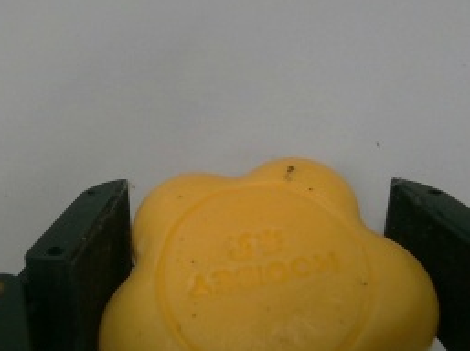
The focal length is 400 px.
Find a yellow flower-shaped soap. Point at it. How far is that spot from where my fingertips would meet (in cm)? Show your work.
Where the fingertips would meet: pixel (249, 209), depth ≈ 11.4 cm
Yellow flower-shaped soap: pixel (273, 304), depth ≈ 7.0 cm
Forward = object depth - fingertip depth = 7.0 - 11.4 = -4.4 cm
Right of the fingertips ≈ 0.0 cm
Down from the fingertips ≈ 1.4 cm
Distance = sqrt(forward^2 + right^2 + down^2) = sqrt((-4.4)^2 + 0.0^2 + 1.4^2) = 4.6 cm
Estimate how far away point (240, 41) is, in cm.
14.8
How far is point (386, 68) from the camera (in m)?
0.139
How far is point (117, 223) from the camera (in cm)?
8.6
